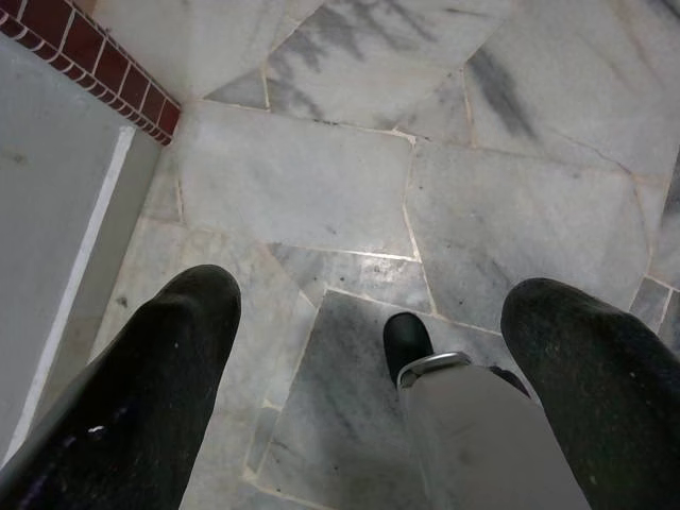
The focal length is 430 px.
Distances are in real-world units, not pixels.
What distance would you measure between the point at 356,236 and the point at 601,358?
2.035 ft

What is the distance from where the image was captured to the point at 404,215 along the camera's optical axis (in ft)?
2.241

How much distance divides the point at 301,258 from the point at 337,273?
62 mm

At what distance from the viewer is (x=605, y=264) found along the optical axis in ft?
2.167

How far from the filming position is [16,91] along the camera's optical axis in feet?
1.494

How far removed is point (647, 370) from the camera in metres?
0.062

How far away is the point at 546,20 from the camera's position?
692 millimetres

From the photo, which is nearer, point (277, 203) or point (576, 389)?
point (576, 389)

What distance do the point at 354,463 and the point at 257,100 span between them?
1.960 feet

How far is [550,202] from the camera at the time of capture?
0.672 m

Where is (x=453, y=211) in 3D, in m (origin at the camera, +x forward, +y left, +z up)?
(0.678, -0.171, 0.067)

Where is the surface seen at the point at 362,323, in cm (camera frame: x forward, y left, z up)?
(67.4, -2.9, -10.6)

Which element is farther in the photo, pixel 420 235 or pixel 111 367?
pixel 420 235

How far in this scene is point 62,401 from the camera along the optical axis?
0.188 ft

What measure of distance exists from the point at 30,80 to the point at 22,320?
299 mm

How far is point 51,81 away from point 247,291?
37.2cm

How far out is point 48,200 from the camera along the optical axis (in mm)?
539

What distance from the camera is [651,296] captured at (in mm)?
653

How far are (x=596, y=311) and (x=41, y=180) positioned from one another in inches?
24.13

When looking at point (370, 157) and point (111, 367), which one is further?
point (370, 157)

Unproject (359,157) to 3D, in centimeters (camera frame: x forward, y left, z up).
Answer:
(69.6, -2.5, 15.6)
